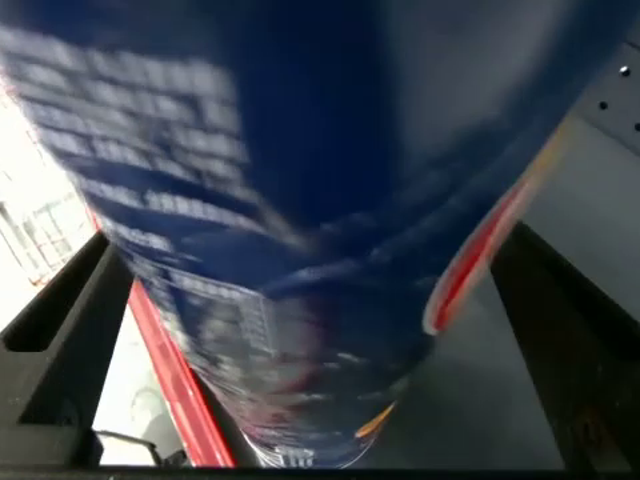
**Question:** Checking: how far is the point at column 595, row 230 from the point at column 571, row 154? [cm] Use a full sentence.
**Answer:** The actual distance between the point at column 595, row 230 and the point at column 571, row 154 is close to 6.1 centimetres.

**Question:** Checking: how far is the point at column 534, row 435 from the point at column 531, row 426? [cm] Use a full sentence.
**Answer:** The actual distance between the point at column 534, row 435 and the point at column 531, row 426 is close to 0.4 centimetres.

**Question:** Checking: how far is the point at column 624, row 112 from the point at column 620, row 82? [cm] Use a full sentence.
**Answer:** The actual distance between the point at column 624, row 112 and the point at column 620, row 82 is close to 1.9 centimetres.

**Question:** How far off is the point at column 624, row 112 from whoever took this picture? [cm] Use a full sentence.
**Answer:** The camera is separated from the point at column 624, row 112 by 28.8 centimetres.

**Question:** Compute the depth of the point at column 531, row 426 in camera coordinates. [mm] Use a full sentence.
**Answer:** The point at column 531, row 426 lies at roughly 200 millimetres from the camera.

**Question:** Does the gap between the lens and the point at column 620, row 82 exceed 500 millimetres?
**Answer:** No

